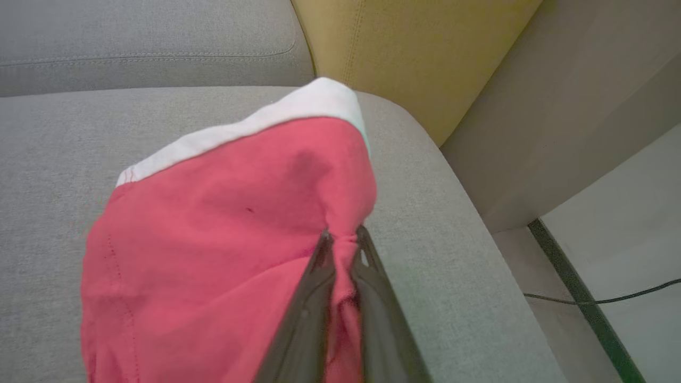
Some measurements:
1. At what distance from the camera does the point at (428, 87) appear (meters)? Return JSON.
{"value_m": 0.436}
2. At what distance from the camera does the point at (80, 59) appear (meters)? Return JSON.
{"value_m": 0.320}
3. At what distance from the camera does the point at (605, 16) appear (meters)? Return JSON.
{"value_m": 0.325}
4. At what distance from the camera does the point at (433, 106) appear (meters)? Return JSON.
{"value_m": 0.476}
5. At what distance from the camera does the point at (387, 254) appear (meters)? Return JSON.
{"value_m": 0.200}
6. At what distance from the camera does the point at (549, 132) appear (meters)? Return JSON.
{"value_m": 0.424}
